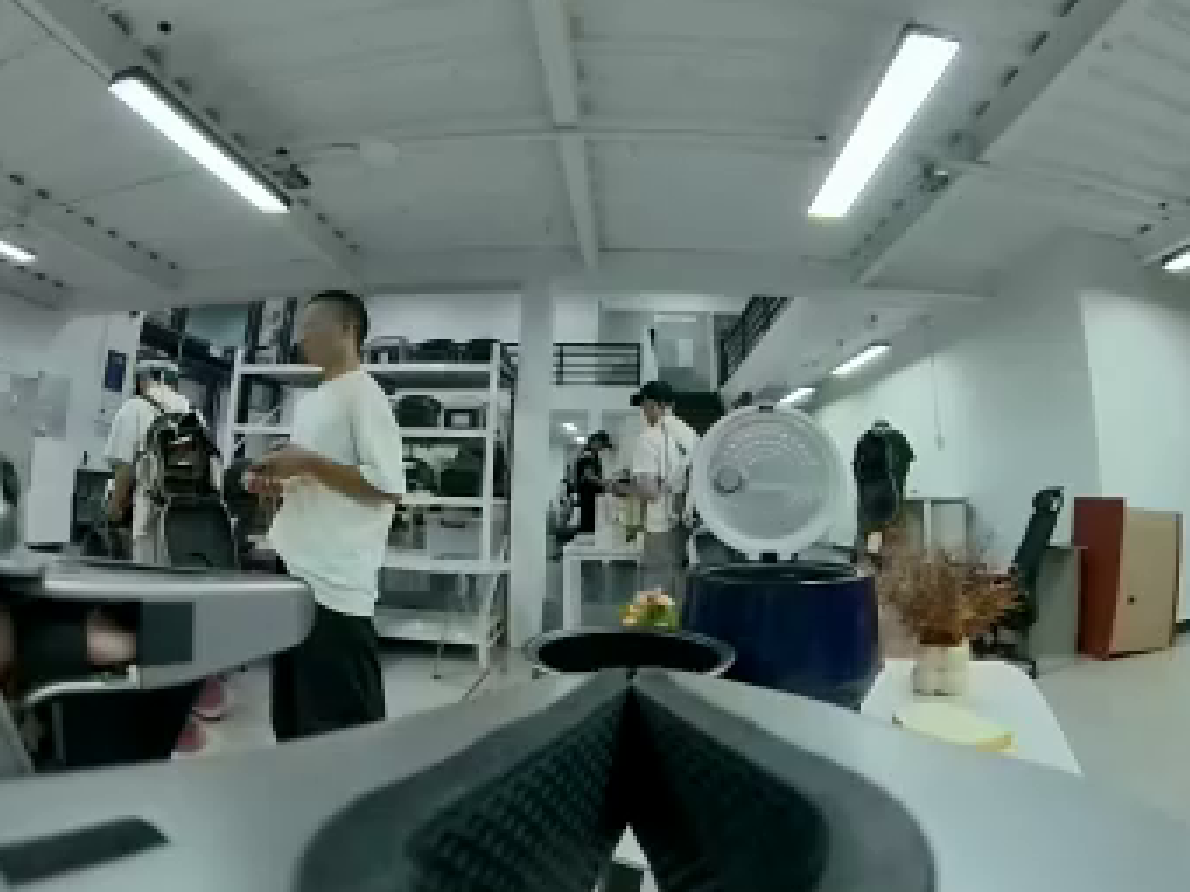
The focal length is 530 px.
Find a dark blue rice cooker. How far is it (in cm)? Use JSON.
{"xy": [782, 620], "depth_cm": 61.4}
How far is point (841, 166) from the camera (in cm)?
207.6
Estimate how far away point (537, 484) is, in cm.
365.0
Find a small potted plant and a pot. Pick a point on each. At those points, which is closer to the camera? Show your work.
Small potted plant: pixel (939, 603), depth ≈ 72.4 cm
Pot: pixel (635, 655), depth ≈ 64.5 cm
Comparison: 64.5 < 72.4
Closer: pot
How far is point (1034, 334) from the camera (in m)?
3.346
